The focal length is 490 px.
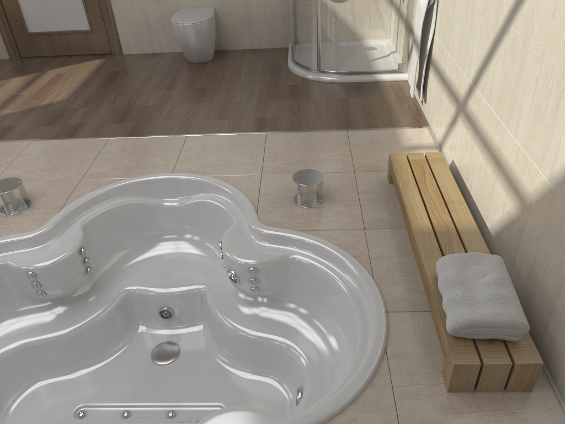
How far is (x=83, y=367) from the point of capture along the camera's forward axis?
95.6 inches

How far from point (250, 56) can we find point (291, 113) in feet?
4.15

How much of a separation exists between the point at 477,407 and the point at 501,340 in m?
0.21

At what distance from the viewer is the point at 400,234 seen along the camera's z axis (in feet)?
7.11

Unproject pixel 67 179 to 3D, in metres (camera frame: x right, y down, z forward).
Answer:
(-1.19, -0.18, 2.71)

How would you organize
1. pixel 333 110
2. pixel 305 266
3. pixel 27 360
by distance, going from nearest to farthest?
pixel 305 266 → pixel 27 360 → pixel 333 110

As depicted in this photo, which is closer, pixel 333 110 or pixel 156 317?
pixel 156 317

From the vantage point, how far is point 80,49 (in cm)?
450

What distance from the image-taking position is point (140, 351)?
252 cm

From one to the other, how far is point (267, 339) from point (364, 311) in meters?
0.57

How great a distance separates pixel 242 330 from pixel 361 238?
27.7 inches

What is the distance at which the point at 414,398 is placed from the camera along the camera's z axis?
4.97 feet

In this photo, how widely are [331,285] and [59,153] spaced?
1.91m

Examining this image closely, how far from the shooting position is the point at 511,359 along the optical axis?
1465 mm

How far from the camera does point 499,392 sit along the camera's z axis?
151 centimetres

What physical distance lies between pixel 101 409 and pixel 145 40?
10.8ft

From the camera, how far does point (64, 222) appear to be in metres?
2.40

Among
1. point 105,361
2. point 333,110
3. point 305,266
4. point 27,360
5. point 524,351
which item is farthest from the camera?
point 333,110

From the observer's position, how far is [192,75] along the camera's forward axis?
13.0 feet

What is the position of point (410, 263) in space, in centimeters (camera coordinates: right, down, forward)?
(53, 21, 201)

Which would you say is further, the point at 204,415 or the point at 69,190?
the point at 69,190

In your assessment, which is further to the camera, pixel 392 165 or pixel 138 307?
pixel 138 307

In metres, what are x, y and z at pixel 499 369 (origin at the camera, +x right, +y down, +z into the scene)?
(0.64, 0.47, 1.45)
